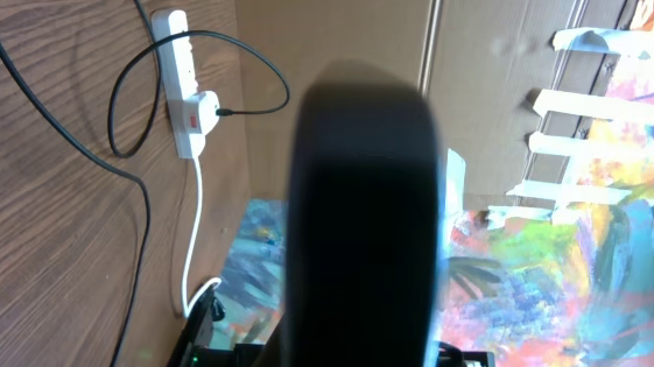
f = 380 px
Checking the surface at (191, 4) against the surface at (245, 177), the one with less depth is the surface at (191, 4).
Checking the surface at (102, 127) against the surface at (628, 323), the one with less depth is the surface at (102, 127).
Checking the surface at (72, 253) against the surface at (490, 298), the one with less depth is the surface at (72, 253).
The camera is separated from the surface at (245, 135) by 96.8 centimetres.
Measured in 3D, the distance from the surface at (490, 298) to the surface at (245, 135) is 93.4 centimetres.
